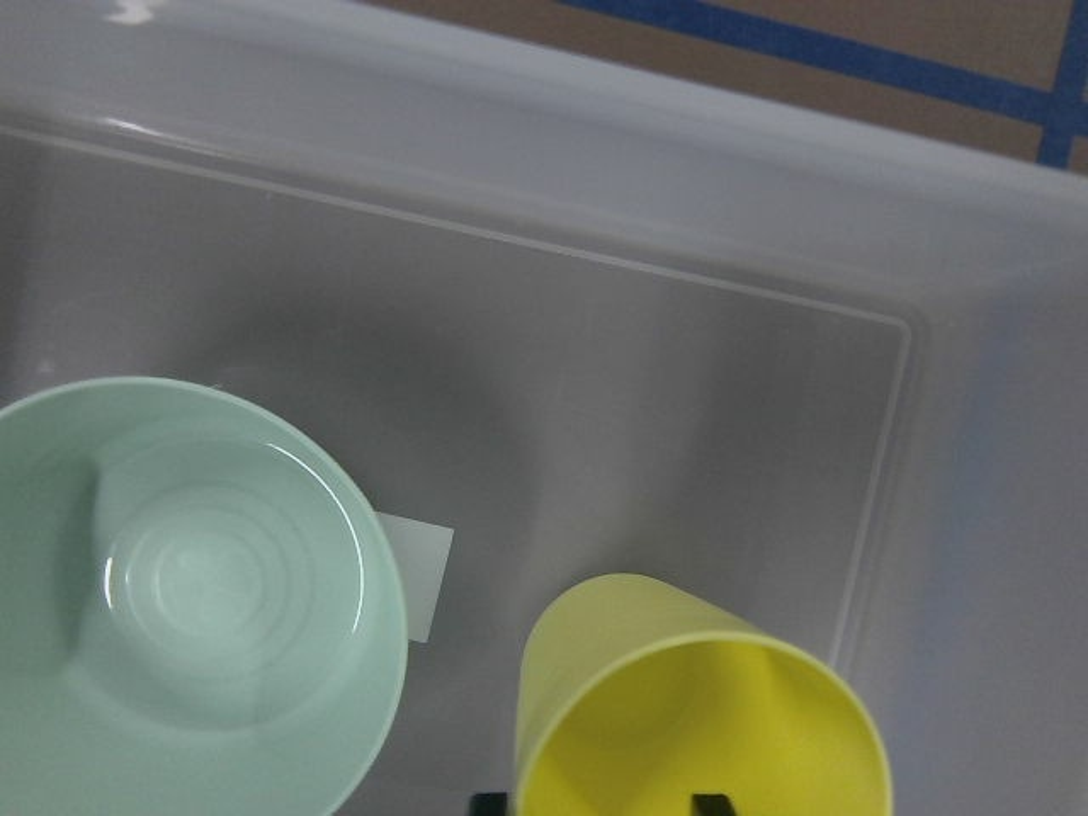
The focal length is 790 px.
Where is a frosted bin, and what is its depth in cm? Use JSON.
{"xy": [680, 153], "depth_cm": 15.5}
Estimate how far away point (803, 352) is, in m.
0.236
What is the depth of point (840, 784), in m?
0.180
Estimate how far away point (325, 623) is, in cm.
23.0
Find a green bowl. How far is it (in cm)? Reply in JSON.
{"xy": [187, 595], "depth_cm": 22.6}
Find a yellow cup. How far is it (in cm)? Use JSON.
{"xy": [704, 714], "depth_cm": 21.8}
